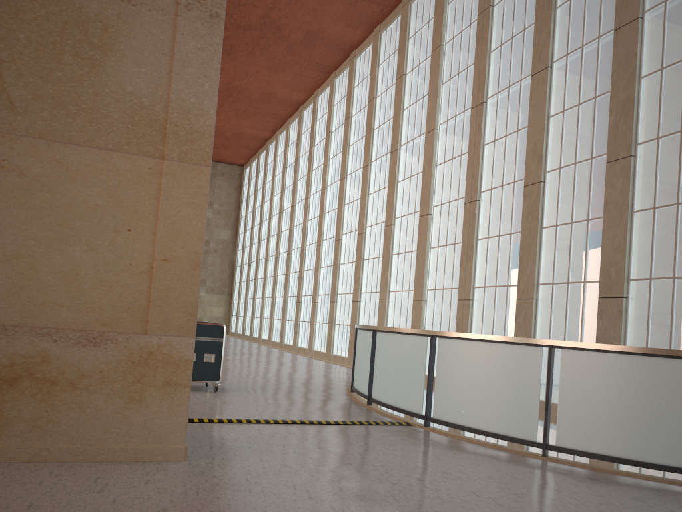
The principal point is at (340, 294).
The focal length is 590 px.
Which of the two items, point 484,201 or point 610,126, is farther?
point 484,201

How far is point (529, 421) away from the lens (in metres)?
9.05

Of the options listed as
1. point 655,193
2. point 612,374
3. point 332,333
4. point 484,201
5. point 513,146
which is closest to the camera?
point 612,374

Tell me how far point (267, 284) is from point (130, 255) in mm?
41487

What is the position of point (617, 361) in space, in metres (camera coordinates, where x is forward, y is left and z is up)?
(8.34, -3.91, -0.95)

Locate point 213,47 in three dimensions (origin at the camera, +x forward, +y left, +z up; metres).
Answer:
(7.18, 1.55, 3.00)

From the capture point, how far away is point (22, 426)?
6359 millimetres

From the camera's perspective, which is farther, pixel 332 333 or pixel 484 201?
pixel 332 333

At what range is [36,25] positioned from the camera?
6.50 m

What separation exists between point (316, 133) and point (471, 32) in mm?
18449

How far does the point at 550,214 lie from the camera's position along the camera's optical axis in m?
17.3

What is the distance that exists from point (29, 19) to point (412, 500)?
6.64m

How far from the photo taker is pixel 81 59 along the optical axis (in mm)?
6664

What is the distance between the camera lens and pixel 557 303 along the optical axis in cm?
1664

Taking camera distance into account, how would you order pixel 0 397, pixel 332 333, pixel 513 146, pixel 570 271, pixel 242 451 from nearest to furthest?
pixel 0 397 < pixel 242 451 < pixel 570 271 < pixel 513 146 < pixel 332 333

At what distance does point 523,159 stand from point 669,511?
1412cm

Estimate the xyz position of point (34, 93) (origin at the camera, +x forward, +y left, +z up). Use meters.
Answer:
(6.48, 3.37, 2.21)

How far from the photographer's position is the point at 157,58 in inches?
274

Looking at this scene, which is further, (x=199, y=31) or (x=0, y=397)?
(x=199, y=31)

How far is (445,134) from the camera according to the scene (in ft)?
76.7

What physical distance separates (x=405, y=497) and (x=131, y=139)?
505 centimetres

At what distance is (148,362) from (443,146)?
62.4 feet

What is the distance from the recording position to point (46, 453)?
6413mm
